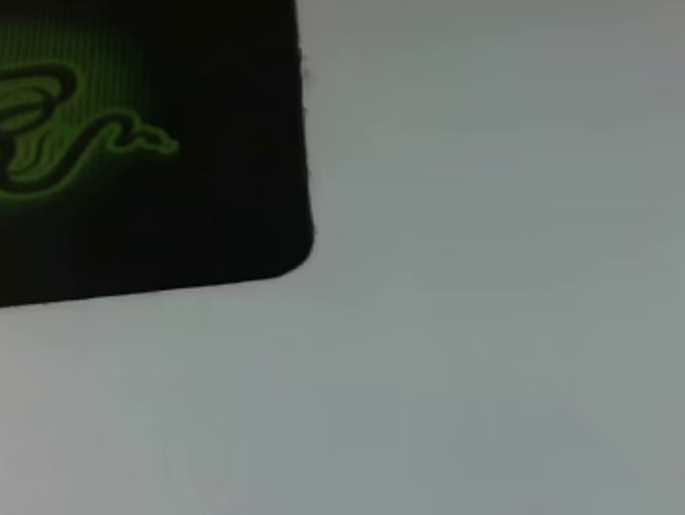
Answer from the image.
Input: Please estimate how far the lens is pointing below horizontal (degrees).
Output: 49
